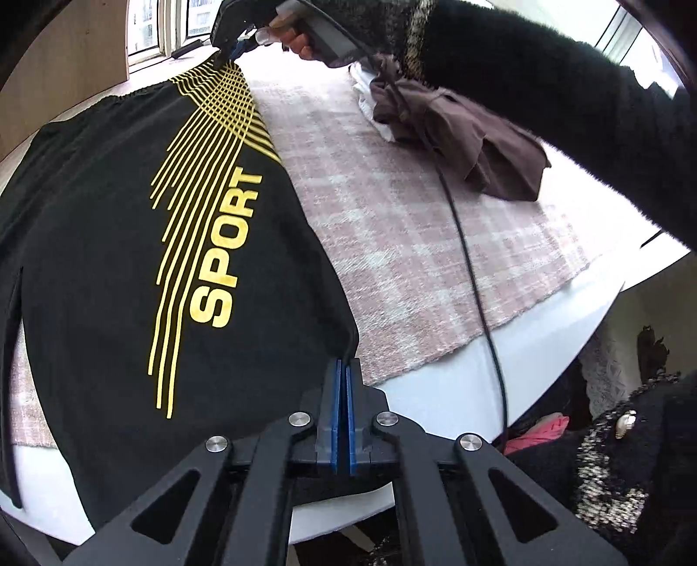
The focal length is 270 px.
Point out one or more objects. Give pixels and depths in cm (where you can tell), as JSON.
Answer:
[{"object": "black cable", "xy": [474, 278]}, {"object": "white table", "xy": [458, 392], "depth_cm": 14.9}, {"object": "dark sleeve", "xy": [544, 87]}, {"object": "brown garment", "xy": [471, 139], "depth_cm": 19.6}, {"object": "black shirt", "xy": [109, 261]}, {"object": "pink plaid cloth", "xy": [414, 243], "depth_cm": 18.4}]

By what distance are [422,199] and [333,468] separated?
203 millimetres

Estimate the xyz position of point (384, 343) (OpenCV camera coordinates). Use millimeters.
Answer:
(22, 28, 150)

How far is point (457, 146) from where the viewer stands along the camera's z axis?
0.20m

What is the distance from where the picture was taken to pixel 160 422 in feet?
0.33

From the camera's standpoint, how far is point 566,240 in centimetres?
25.8

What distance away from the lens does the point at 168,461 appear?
0.10 metres

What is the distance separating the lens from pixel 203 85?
0.21m

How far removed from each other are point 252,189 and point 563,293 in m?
0.31

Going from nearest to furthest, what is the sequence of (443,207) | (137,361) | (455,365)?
1. (137,361)
2. (455,365)
3. (443,207)

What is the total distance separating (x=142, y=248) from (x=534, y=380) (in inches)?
11.75

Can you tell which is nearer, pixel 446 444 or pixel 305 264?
pixel 446 444

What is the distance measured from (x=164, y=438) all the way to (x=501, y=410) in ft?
0.68

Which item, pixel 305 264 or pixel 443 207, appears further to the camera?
pixel 443 207

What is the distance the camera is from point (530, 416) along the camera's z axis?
0.47m

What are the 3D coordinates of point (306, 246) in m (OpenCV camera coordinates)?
(-0.024, -0.029, 0.156)

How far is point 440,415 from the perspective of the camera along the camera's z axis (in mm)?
141

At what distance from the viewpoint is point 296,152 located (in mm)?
197
